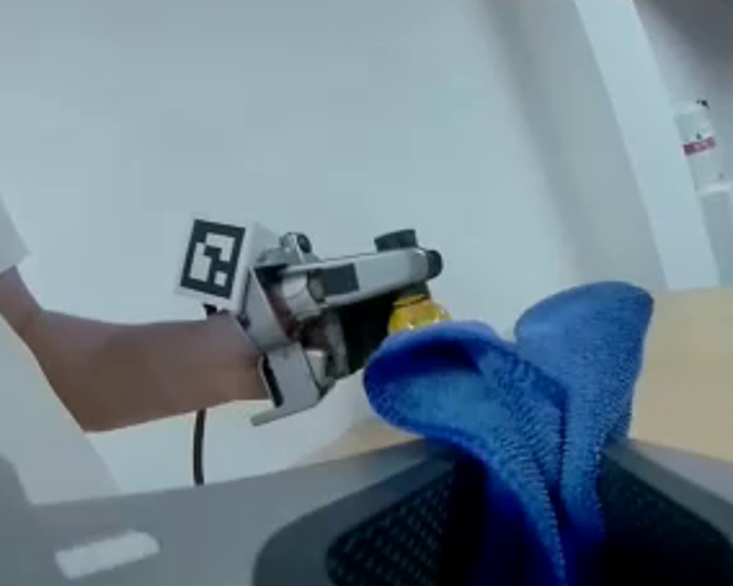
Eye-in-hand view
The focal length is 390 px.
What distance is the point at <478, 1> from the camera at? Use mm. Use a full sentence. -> From where the picture was taken, the point at <478, 1> is about 1106 mm away.
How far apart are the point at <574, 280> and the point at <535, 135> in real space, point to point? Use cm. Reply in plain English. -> Straight-line distance, the point at <574, 280> to the point at <535, 135>: 52.6 cm.
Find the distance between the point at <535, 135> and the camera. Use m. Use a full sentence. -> Relative to the camera, the point at <535, 135> sits at a depth of 1.159 m.
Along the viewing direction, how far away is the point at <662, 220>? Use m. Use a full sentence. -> Seen from the camera, the point at <662, 220> lies at a depth of 1.034 m.
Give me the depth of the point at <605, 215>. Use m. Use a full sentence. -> From the viewpoint of this photo, the point at <605, 215> is 1.133 m away.
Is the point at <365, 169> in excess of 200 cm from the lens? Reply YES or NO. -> NO
